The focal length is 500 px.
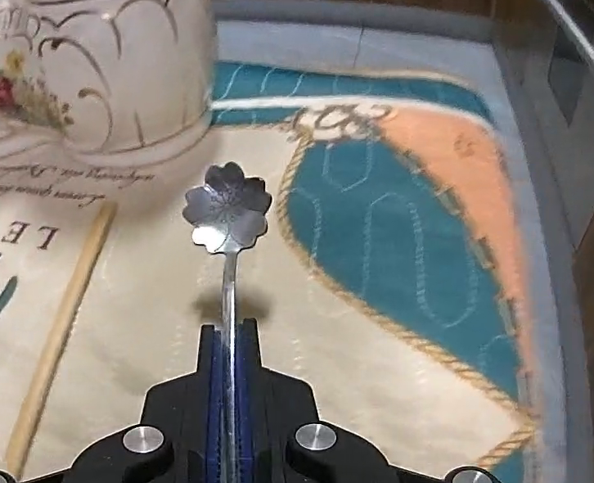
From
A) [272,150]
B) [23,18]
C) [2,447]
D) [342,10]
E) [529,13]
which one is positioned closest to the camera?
[2,447]

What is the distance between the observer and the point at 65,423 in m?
0.13

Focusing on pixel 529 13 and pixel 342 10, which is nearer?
pixel 529 13

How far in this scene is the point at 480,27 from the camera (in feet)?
4.81

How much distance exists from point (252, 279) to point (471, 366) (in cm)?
8.0

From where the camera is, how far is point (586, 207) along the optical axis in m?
0.67

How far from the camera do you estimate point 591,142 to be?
66.0 cm

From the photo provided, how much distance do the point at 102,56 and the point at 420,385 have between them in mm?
161

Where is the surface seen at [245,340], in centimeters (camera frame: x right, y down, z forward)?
(-1.1, 2.2, 11.2)

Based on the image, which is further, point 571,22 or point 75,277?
point 571,22

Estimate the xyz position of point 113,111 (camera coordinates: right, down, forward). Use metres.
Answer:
(-0.073, -0.052, 0.189)

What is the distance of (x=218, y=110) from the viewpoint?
25.3 centimetres

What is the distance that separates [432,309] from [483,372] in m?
0.03

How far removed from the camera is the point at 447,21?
1.48 metres

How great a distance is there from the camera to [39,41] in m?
0.17

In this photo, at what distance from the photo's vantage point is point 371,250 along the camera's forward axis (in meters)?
0.18

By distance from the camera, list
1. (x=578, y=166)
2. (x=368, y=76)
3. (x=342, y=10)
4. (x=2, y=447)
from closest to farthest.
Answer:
(x=2, y=447) → (x=368, y=76) → (x=578, y=166) → (x=342, y=10)

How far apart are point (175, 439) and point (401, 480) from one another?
3.9cm

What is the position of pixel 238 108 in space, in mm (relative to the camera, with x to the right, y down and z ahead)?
(-30, -69, 254)

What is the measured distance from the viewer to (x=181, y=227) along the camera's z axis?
0.634 ft

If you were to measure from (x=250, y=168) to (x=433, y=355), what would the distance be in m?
0.12

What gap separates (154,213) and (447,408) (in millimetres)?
134

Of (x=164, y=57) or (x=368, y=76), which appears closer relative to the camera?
(x=164, y=57)
